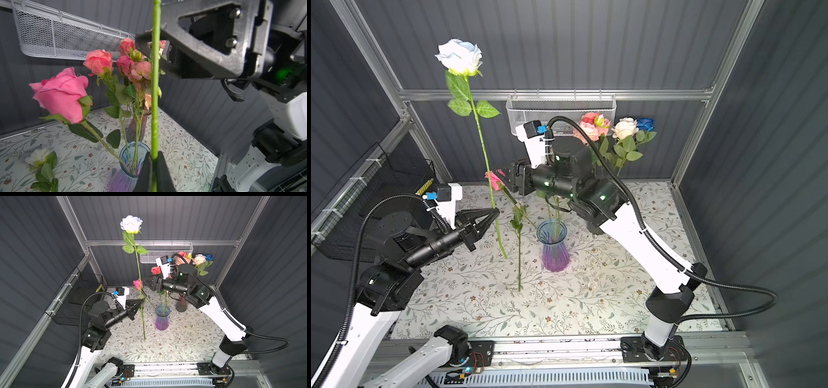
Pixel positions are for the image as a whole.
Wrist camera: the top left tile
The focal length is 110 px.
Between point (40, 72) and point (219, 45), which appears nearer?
point (219, 45)

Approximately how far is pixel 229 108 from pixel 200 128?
9.56 inches

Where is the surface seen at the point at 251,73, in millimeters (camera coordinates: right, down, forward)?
(88, -19, 97)

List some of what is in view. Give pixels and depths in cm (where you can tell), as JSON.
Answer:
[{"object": "cream-white rose", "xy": [38, 156], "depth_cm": 37.5}, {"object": "leaning pink rose", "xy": [61, 95], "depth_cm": 11.8}, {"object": "blue-and-purple glass vase", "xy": [128, 154]}]

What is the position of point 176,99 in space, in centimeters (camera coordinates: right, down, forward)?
(19.0, 2.4, 91.8)

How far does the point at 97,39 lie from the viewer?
1.561 ft

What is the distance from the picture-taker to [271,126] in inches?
12.98

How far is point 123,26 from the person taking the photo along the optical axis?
0.577m

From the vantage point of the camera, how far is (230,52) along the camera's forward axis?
0.288 ft

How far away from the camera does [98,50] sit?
0.266 metres

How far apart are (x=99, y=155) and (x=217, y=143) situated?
753 mm

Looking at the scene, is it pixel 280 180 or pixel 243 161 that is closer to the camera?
pixel 243 161

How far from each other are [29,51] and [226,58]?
479mm

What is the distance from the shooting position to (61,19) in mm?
376

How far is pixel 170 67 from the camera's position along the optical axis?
145 mm

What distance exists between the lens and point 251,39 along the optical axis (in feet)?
0.311

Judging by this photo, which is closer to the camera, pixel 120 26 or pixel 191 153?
pixel 120 26

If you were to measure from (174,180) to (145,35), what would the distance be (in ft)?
1.951
